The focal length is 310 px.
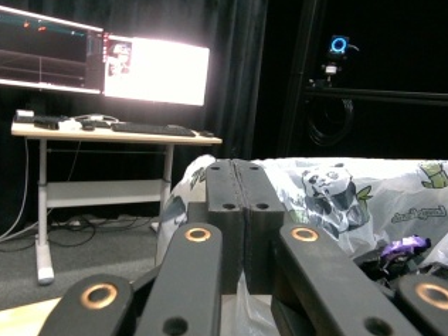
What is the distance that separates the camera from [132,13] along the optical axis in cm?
187.1

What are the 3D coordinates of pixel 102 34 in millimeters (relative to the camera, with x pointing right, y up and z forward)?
(-651, 715, 1604)

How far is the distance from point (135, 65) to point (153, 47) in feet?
0.482

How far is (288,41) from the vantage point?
1423 mm

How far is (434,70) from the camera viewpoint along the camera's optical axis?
107.6 cm

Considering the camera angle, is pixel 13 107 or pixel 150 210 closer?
pixel 13 107

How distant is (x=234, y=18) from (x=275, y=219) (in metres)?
2.434

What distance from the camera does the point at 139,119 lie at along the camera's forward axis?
1999 millimetres

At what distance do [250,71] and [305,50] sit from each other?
104.1 cm

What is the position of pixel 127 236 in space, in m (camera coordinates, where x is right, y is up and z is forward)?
(-0.620, -0.440, 1.944)

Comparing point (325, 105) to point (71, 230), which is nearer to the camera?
point (325, 105)

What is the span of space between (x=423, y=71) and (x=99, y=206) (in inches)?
75.44

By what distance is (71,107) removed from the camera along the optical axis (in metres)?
1.759

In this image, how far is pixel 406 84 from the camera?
45.33 inches

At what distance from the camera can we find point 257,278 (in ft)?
0.273

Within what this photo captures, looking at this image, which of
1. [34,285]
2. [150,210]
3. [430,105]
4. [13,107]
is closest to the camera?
[430,105]

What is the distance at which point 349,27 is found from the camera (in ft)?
4.447
